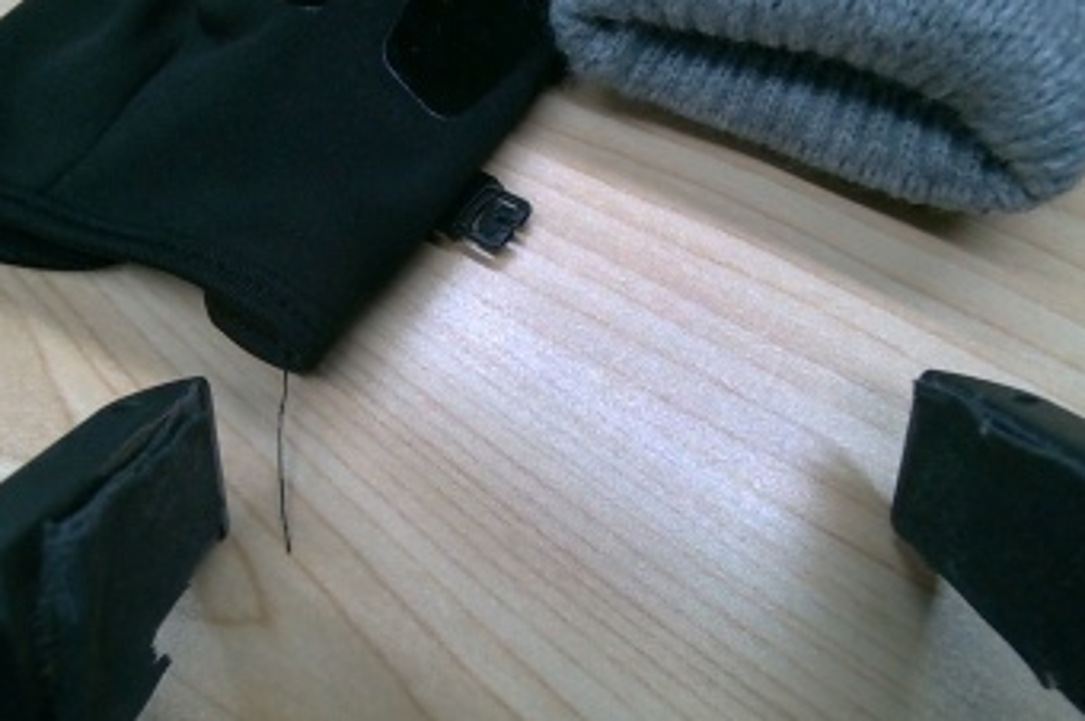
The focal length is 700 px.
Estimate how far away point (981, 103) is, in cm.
9.8
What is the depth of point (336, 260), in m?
0.103
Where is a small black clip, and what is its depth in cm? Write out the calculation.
Position in the image: (493, 212)
Edge pixels: (461, 201), (512, 234)
Size in pixels = √((512 - 461)² + (234 - 201)²) = 61 px
True size ≈ 1.0 cm
Distance from the camera = focal length · true size / size in pixels = 700 · 1.0 / 61 = 11.5 cm
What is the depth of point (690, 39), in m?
0.115
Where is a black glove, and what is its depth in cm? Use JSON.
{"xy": [224, 122], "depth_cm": 10.8}
